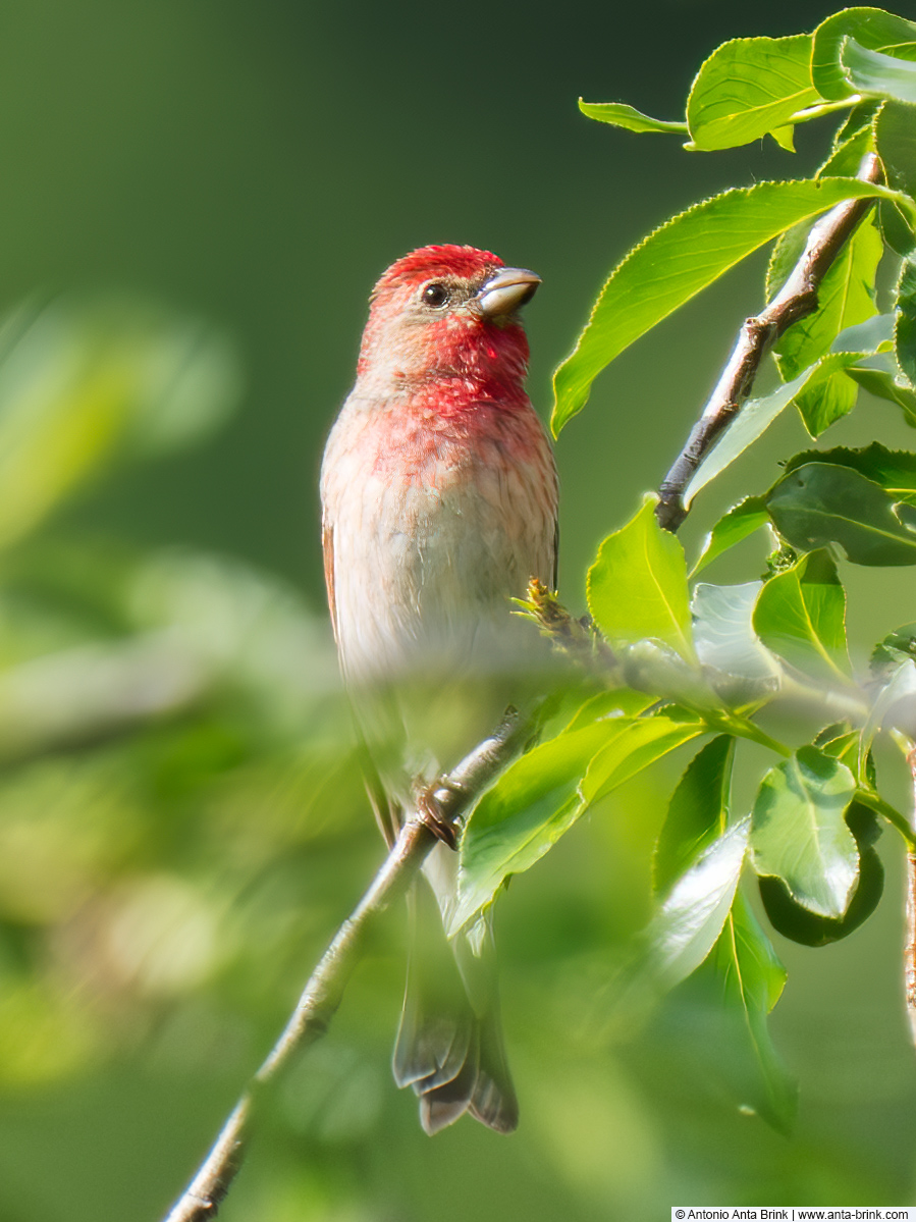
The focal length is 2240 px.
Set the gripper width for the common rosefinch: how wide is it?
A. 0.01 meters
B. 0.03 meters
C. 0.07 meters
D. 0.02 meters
B
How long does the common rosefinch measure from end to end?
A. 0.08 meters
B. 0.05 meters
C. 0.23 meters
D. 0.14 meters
D
